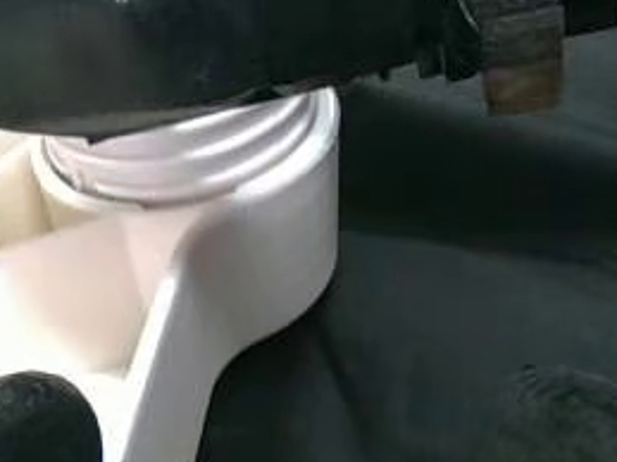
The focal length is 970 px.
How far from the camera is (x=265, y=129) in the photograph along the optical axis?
0.498ft

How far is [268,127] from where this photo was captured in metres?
0.15

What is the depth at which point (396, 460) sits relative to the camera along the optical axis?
15.4 cm

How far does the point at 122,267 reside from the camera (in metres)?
0.15

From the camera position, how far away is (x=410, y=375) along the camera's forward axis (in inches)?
6.62

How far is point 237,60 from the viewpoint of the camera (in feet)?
0.35

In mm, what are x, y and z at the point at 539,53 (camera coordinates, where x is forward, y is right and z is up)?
(110, 24, 18)

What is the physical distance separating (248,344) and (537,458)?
0.09m

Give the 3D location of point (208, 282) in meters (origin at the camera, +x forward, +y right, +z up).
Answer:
(0.157, -0.016, -0.009)

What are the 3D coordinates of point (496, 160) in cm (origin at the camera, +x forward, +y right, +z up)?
(20.3, 3.7, 1.3)

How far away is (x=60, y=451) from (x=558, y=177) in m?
0.14

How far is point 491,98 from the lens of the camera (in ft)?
0.38

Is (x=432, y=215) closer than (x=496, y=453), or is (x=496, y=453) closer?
(x=496, y=453)

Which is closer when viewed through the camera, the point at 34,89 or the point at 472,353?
the point at 34,89

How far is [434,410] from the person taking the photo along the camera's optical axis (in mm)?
162

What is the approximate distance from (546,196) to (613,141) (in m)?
0.02

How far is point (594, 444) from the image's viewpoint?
7.9 centimetres

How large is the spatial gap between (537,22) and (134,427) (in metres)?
0.07

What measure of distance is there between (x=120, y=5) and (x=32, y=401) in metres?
0.04
